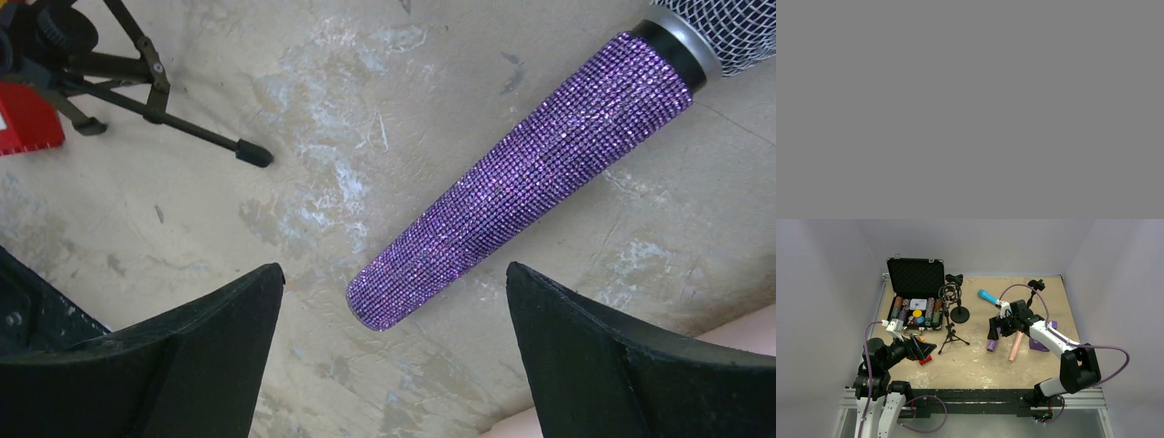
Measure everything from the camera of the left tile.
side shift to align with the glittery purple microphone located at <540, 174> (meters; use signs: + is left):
-0.06
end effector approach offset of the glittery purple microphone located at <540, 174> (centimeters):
5
